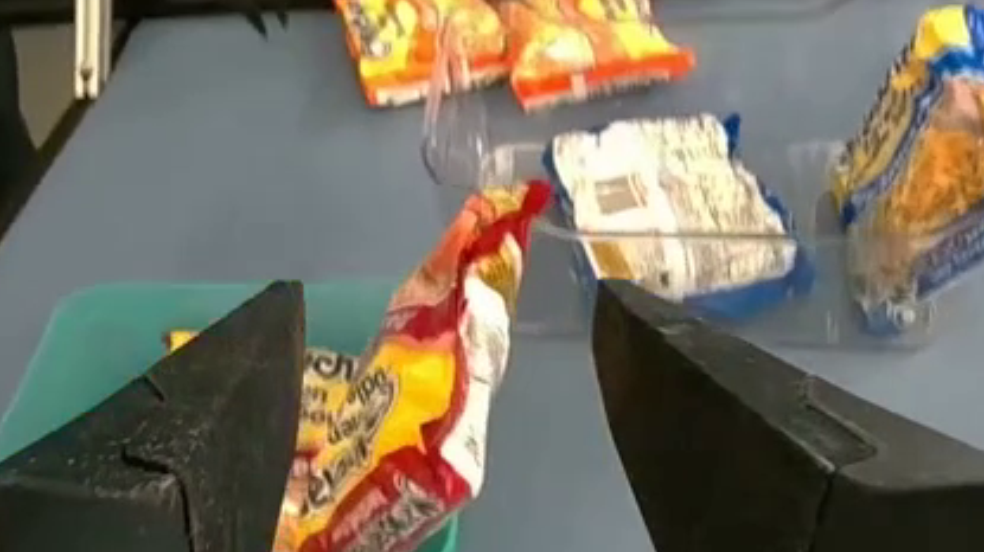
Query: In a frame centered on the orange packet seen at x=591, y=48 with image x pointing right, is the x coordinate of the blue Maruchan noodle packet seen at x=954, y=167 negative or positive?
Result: positive
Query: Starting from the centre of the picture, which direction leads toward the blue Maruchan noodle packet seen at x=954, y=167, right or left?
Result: right
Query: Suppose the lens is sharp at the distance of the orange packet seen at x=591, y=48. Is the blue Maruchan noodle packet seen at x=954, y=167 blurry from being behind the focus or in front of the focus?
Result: in front of the focus
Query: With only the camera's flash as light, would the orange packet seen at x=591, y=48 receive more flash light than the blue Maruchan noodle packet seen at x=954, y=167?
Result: no
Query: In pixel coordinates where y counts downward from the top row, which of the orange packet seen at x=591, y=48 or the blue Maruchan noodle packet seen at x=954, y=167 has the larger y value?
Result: the blue Maruchan noodle packet
